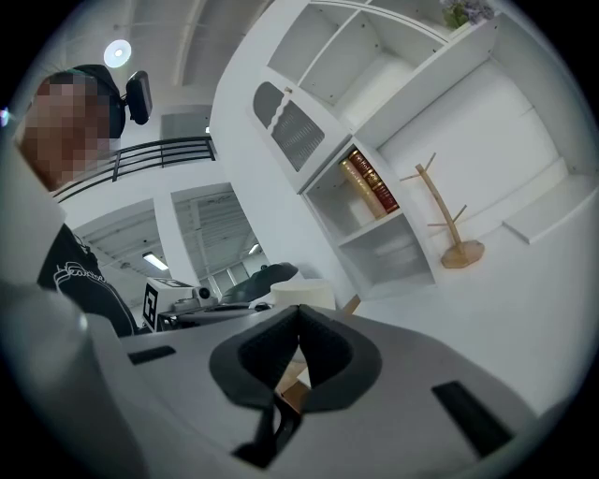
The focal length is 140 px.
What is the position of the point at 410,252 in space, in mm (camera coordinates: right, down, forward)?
(458, 63, 504)

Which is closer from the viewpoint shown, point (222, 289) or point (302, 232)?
point (302, 232)

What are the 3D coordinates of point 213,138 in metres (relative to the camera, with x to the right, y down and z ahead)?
(-1.300, -1.472, 1.667)

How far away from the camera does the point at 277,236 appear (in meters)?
1.209

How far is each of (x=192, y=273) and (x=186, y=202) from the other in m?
1.028

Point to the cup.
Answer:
[304, 295]

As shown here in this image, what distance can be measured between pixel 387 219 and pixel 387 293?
263mm

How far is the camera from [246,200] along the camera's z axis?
1.419 m

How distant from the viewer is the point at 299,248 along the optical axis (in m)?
1.037

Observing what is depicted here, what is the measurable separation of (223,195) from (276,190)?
1280mm

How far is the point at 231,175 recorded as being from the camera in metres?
1.526

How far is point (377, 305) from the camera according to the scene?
1.318 feet

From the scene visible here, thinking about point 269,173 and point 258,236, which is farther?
point 258,236

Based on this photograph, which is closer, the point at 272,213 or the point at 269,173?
the point at 269,173

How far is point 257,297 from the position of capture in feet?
2.150

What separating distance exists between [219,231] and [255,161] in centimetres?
243.9

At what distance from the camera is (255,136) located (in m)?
0.976

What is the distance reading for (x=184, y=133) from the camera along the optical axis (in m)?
2.495
